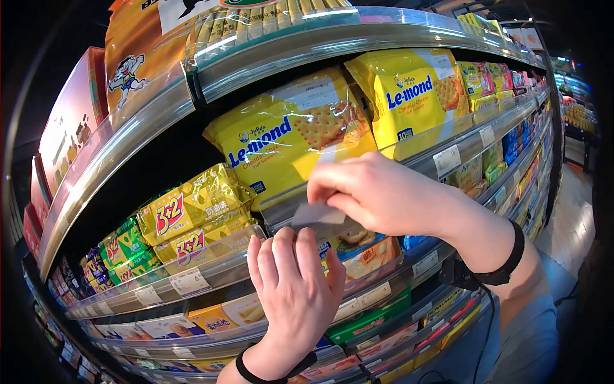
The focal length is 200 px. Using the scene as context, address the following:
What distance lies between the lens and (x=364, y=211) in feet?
0.52

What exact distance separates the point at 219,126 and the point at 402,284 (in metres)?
0.45

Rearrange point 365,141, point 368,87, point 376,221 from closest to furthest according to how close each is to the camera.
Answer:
point 376,221, point 368,87, point 365,141

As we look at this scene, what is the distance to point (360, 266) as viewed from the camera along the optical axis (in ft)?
0.99

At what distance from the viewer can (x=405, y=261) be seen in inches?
12.55

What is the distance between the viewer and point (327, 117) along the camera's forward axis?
25.5cm

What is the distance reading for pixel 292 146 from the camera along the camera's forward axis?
256 mm

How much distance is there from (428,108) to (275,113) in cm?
22.4

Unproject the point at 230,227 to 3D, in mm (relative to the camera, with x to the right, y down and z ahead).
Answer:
(-99, 40, 231)

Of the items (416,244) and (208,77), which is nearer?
(208,77)

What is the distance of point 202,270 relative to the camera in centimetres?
22.8

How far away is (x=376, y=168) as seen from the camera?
138 mm

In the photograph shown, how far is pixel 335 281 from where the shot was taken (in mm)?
195

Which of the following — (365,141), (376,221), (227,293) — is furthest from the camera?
(227,293)

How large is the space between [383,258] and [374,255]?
23 millimetres

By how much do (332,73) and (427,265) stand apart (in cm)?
38.4

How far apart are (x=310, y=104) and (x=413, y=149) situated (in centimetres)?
15.6

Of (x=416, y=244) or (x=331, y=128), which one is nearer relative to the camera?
(x=331, y=128)

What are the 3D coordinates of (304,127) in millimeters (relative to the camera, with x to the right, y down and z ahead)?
(-6, -91, 256)

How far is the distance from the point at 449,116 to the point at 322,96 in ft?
0.70

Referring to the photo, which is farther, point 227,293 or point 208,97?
point 227,293

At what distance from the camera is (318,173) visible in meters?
0.16

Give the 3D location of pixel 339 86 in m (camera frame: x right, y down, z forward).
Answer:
(0.043, -0.153, 0.245)
